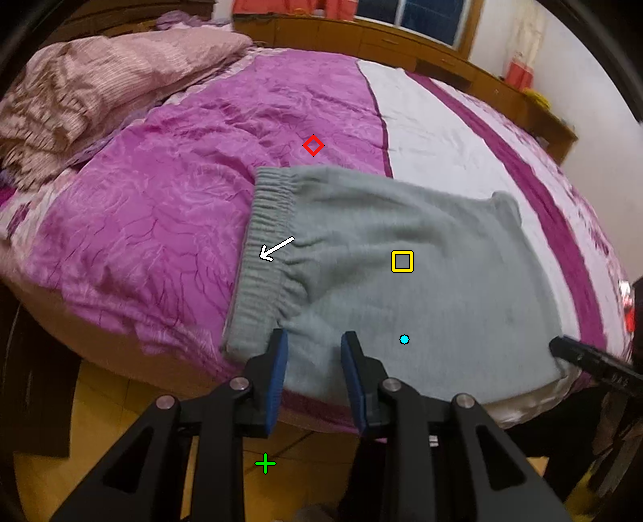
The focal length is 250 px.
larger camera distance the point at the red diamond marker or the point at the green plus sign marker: the point at the green plus sign marker
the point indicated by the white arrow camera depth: 13.9 cm
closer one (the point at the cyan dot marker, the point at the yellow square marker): the point at the cyan dot marker
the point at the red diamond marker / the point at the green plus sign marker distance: 61.4 cm
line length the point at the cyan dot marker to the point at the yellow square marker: 5.3 cm
